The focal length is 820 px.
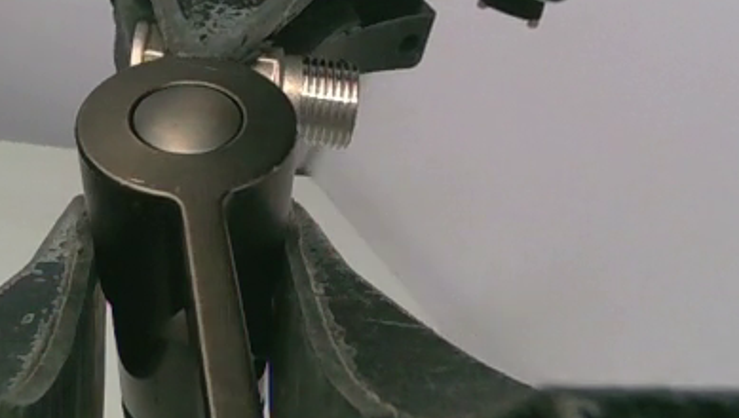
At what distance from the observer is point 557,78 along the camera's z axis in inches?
33.74

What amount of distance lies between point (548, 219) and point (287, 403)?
0.768 metres

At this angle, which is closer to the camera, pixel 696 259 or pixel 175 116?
pixel 175 116

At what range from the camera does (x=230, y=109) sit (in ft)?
0.357

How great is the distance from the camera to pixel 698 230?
2.506 feet

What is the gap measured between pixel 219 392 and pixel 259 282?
27 millimetres

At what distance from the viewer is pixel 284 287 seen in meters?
0.111

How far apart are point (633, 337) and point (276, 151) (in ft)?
2.416

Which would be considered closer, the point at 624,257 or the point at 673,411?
the point at 673,411

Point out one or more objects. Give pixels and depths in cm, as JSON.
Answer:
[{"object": "silvery threaded fitting", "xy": [320, 101], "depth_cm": 17.6}]

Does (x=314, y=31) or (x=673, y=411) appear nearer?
(x=673, y=411)

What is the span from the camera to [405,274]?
963 millimetres

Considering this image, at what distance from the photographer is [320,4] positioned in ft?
0.769

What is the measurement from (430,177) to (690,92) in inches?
11.14

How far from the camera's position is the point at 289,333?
105 mm

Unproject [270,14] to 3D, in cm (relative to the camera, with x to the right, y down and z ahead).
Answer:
(-2.1, -4.2, 17.3)

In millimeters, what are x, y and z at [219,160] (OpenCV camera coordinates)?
(-19, -6, 103)

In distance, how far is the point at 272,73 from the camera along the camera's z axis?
173 mm
